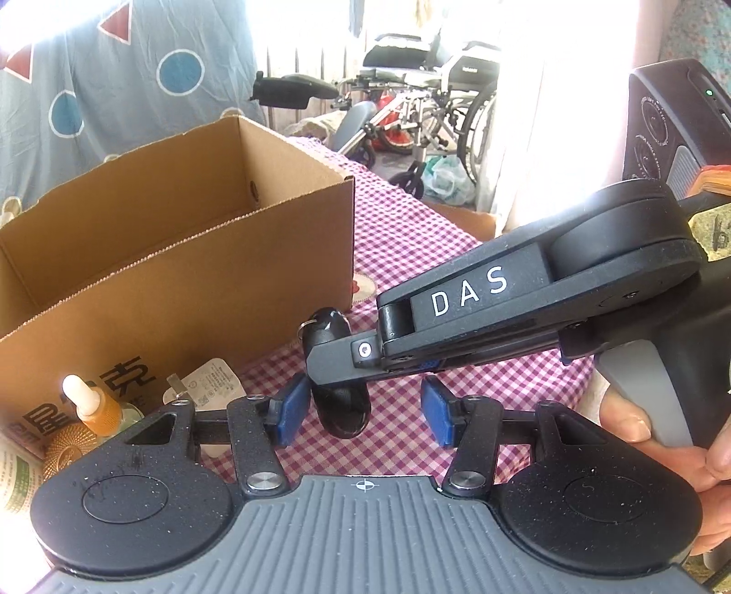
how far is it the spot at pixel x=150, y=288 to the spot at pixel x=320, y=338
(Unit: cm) 8.7 cm
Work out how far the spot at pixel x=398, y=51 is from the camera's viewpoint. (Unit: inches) 48.3 in
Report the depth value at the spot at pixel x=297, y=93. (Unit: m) 0.995 m
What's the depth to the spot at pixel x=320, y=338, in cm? 14.7 cm
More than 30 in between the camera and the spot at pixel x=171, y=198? no
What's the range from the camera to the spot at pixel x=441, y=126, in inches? 48.6 in
